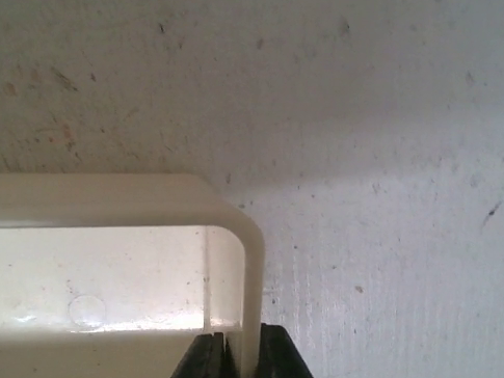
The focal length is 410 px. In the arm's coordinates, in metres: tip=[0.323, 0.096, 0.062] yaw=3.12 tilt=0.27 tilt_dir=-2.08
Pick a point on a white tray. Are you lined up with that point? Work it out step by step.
White tray: pixel (90, 277)
Spot straight below the gripper: (233, 348)
Offset right in the image ≈ -0.043 m
Offset up in the image ≈ 0.000 m
Image right, in the arm's axes = (cos(yaw), sin(yaw)) = (cos(3.12), sin(3.12)) = (-1.000, 0.022)
Image up, in the arm's axes = (-sin(yaw), cos(yaw)) = (-0.022, -1.000)
Move = offset right × image right + offset up × image up = -0.043 × (-1.000, 0.022) + 0.000 × (-0.022, -1.000) = (0.043, -0.001) m
Goal = tip + move = (0.323, 0.096) + (0.043, -0.001) = (0.366, 0.095) m
Distance to move = √(0.043² + (-0.001)²) = 0.043 m
Lined up (within 0.02 m)? 0.043 ≥ 0.02, so no
